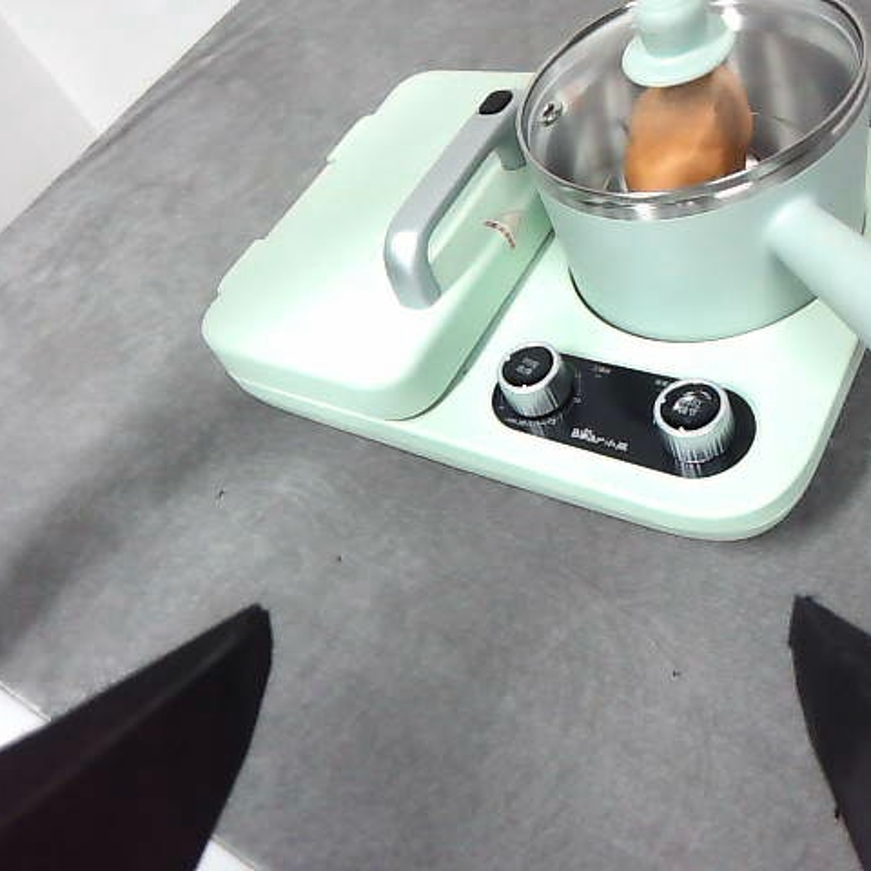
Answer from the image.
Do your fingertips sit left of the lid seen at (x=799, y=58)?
yes
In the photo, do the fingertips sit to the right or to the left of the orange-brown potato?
left
